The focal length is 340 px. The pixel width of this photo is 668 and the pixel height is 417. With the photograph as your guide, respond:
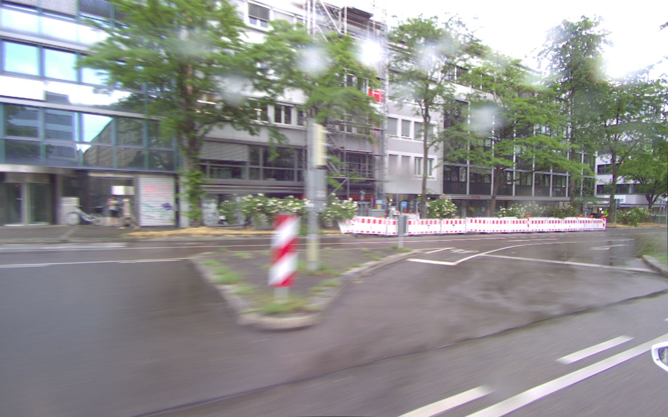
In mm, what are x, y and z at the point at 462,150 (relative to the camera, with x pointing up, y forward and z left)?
(4802, 28519, -10523)

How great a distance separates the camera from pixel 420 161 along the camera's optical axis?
31.9m

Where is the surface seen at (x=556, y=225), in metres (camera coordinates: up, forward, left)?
(-1.18, 29.13, -18.71)

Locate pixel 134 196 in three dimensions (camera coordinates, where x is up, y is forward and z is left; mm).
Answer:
(849, 20135, 11863)

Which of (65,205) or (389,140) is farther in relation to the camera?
(389,140)

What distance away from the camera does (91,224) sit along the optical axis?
60.8 feet

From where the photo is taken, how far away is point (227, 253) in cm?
964

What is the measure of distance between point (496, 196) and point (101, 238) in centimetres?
3440

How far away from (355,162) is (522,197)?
2077 centimetres

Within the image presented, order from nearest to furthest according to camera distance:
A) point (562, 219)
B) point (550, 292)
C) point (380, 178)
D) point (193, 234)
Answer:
point (550, 292) → point (193, 234) → point (380, 178) → point (562, 219)

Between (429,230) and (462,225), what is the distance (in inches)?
122

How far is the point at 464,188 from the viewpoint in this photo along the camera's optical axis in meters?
35.4

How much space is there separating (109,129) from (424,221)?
22.3 metres

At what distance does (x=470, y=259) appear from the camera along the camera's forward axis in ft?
36.1

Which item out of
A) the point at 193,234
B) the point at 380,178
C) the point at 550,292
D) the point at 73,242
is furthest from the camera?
the point at 380,178

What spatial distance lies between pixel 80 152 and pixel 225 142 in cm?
772

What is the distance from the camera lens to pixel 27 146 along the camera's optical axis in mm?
17338

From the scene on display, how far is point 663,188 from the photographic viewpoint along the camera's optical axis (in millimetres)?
51321

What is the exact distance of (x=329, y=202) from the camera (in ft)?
70.8

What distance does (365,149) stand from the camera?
26416 millimetres

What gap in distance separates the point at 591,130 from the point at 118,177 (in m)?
40.9

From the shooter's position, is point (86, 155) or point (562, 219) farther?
point (562, 219)
